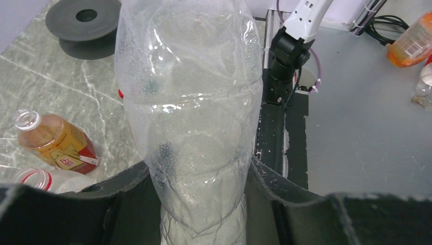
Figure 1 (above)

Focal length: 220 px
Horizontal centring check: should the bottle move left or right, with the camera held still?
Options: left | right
right

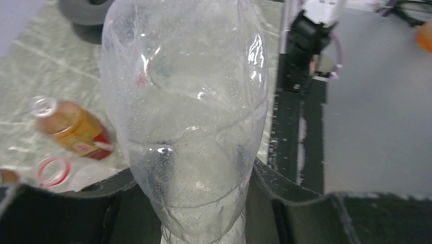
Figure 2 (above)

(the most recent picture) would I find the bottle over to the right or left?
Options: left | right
left

